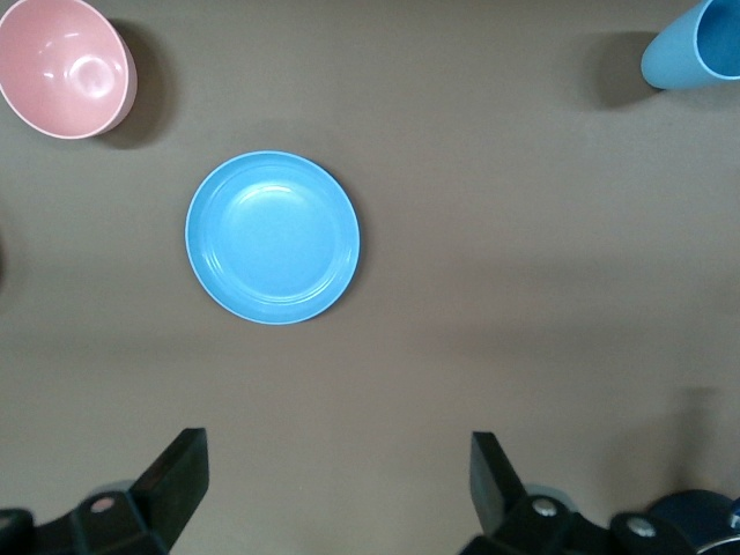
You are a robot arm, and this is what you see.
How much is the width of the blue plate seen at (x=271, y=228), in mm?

196 millimeters

